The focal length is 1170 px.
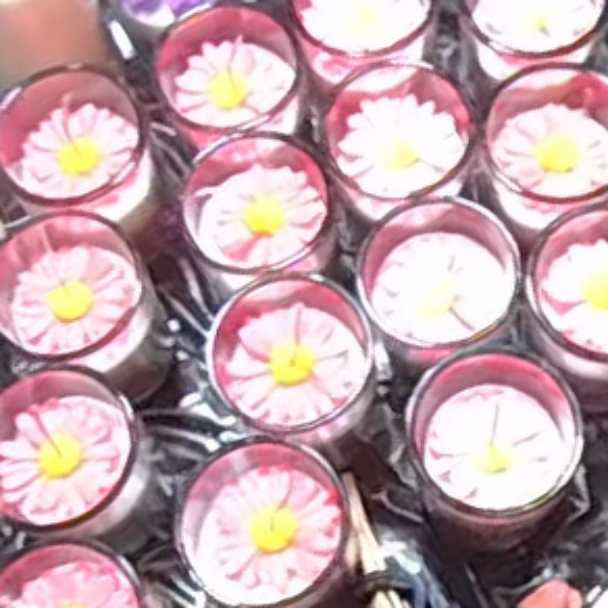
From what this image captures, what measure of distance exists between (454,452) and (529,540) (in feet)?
0.266

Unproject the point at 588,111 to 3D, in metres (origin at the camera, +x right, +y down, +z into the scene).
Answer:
(0.136, -0.092, 0.552)

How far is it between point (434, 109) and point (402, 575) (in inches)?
8.73

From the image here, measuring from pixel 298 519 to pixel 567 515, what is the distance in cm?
13.9

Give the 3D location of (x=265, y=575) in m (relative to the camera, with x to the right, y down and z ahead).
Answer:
(-0.016, 0.112, 0.488)

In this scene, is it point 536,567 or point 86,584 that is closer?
point 86,584

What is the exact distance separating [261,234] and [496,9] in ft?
0.538

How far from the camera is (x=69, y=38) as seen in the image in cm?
57.7

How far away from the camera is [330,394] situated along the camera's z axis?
0.512 meters

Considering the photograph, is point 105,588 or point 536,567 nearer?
point 105,588

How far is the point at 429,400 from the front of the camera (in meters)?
0.517

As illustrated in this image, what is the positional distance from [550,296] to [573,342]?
2.8 centimetres

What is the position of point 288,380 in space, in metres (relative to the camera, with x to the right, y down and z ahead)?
(-0.007, 0.033, 0.512)

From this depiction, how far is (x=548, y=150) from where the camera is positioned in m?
0.538

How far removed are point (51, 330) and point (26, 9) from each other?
0.504 ft

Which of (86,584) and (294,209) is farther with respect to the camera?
(294,209)

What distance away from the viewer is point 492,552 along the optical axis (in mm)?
549

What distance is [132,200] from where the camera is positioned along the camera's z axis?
0.566 metres

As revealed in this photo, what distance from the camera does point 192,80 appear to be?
57.8cm

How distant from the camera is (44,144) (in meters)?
0.579

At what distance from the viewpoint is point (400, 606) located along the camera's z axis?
541 mm
